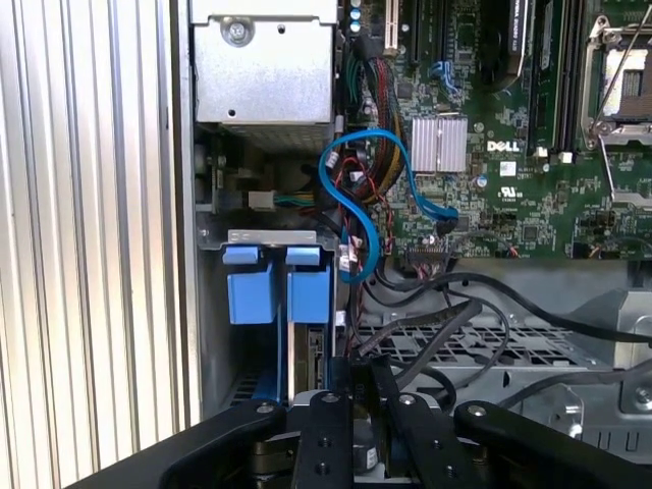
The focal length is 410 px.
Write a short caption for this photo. A robot gripper reaches into a desktop computer with its insides exposed.
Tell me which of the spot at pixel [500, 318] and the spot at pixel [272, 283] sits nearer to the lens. The spot at pixel [272, 283]
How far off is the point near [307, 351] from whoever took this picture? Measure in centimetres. Approximately 21.3 centimetres
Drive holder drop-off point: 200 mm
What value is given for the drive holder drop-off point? 200 mm
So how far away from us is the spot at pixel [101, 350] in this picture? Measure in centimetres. Approximately 35.3 centimetres
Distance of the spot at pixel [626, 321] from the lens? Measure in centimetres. Approximately 26.2 centimetres
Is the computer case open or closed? Open
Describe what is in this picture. A camera looks down into an open Dell computer case, with a green circuit board on the right and a silver metal box at the upper left of the case. Blue plastic drive holders sit below the box, and a blue cable and several black cables run through the middle. A black gripper reaches in from the bottom edge, and a ridged, pale surface lies to the left.
